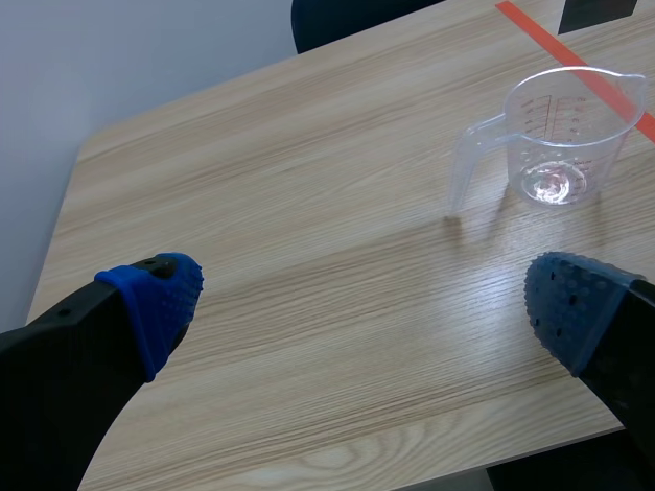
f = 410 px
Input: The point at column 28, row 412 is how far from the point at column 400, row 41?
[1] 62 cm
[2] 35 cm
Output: [1]
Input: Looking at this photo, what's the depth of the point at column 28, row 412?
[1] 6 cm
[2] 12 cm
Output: [1]
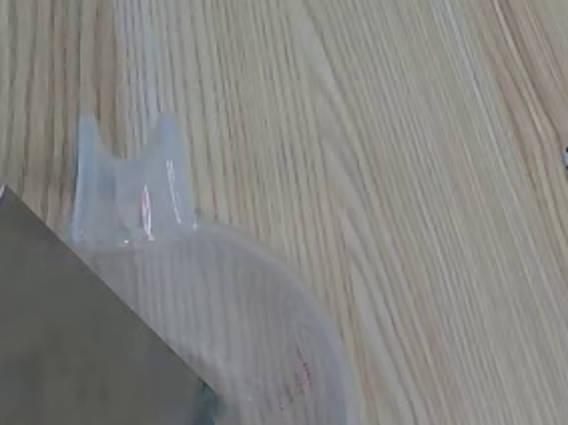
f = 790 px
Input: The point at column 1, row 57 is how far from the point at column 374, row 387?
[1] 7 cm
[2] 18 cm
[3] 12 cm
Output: [2]
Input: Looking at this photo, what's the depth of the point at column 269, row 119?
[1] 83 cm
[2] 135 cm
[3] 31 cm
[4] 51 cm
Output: [3]
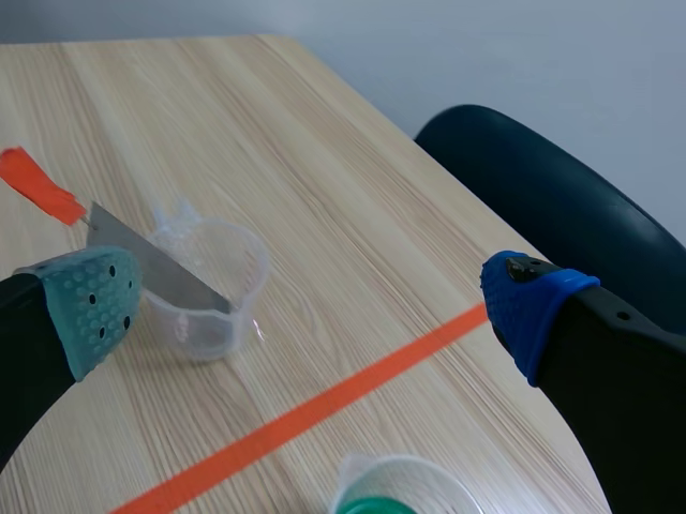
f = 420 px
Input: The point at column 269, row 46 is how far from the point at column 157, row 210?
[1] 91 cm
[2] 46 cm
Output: [2]
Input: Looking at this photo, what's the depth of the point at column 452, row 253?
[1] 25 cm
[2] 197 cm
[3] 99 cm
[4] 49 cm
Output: [4]
